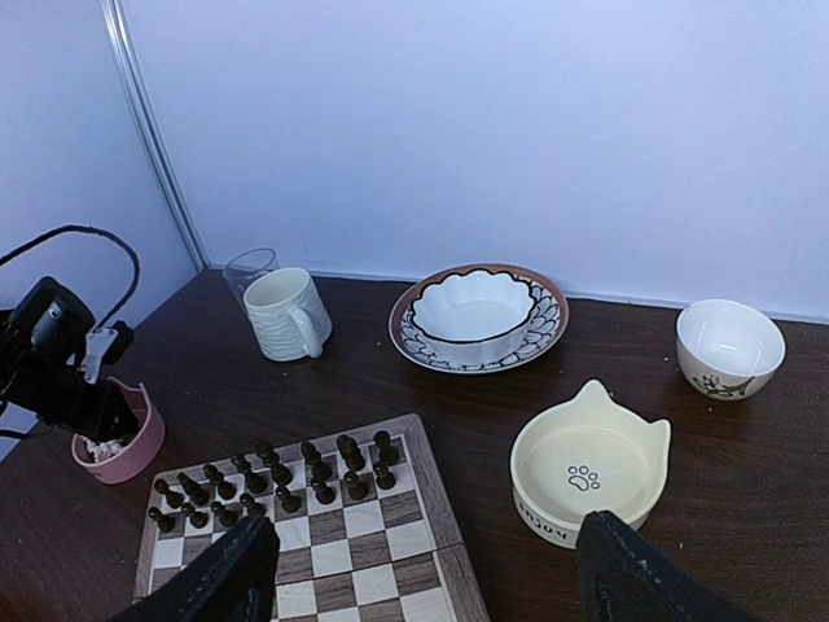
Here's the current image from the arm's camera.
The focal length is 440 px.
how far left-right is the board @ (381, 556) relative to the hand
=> 32 millimeters left.
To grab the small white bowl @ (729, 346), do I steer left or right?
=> Right.
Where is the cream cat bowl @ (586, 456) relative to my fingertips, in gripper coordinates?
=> 140 millimeters right, 170 millimeters down and 204 millimeters forward.
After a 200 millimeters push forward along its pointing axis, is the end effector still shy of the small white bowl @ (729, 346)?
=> Yes.
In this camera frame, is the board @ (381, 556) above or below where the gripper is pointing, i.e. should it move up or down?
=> Down.
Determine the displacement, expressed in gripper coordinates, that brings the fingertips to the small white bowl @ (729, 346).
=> 325 millimeters right, 106 millimeters down and 275 millimeters forward.
